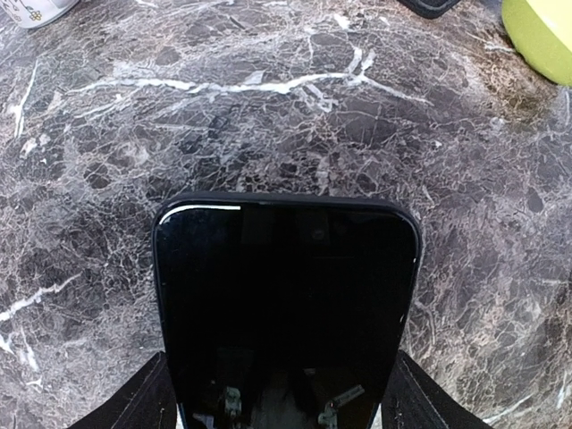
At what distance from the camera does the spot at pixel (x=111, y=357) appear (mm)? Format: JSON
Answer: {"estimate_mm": 131}
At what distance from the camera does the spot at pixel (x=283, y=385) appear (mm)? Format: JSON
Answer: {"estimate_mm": 90}
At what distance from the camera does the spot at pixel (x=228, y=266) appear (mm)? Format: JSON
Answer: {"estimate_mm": 85}
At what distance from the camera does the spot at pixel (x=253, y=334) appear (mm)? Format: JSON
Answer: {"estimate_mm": 87}
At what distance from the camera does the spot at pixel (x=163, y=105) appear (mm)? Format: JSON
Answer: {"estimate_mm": 158}
